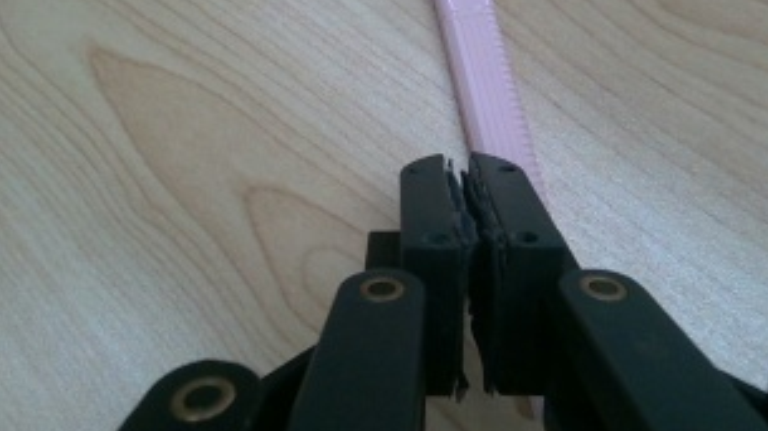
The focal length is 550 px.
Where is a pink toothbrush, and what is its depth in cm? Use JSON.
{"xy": [494, 119], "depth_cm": 11.7}
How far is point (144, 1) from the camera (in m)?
0.140
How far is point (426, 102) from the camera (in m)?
0.125
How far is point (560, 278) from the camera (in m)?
0.073
